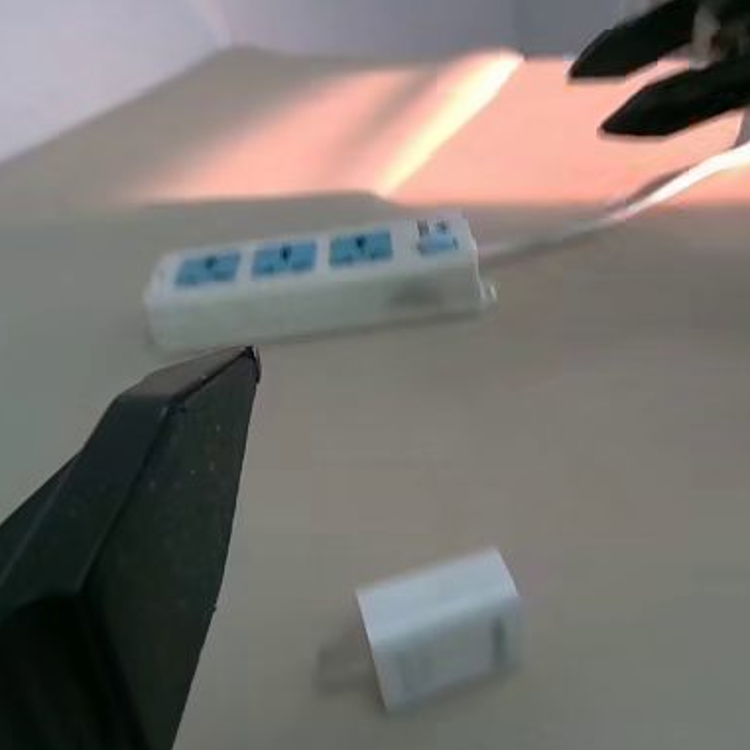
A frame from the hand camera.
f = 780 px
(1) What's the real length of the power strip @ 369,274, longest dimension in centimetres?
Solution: 17.9
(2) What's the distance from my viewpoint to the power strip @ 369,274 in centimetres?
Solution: 42.0
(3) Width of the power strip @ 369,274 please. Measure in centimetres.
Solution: 5.8
